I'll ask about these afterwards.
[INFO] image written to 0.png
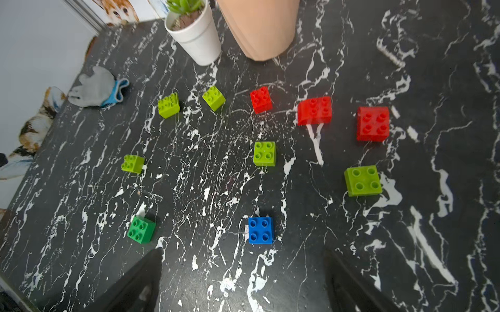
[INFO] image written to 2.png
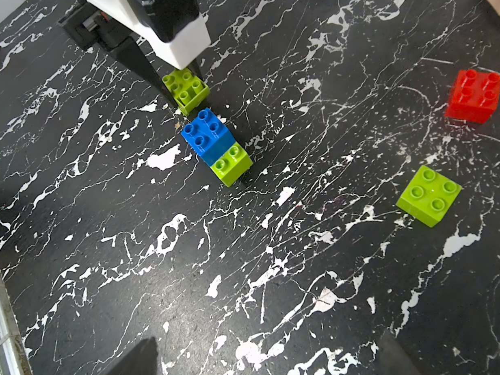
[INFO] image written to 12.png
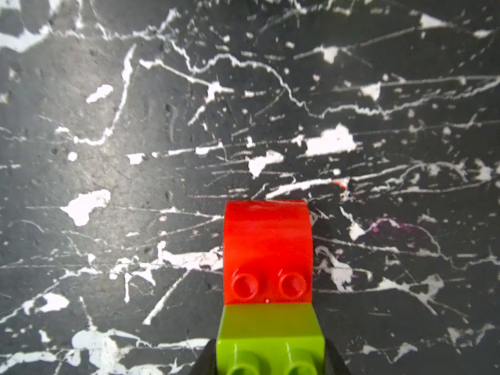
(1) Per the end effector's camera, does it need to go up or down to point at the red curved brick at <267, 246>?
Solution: Should be up.
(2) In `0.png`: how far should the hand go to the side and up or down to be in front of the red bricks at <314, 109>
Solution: The move is 10.4 cm to the right and 3.1 cm up.
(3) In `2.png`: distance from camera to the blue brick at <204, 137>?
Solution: Maybe 22.1 cm.
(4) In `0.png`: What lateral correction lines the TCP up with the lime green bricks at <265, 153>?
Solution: It comes to 3.1 cm to the right.
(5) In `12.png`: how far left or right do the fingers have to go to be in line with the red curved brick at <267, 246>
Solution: Roughly 0.2 cm to the left for the red curved brick at <267, 246>.
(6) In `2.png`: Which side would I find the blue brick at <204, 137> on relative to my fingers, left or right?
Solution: My answer: left.
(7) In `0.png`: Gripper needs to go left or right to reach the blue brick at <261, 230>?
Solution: It's right for the blue brick at <261, 230>.
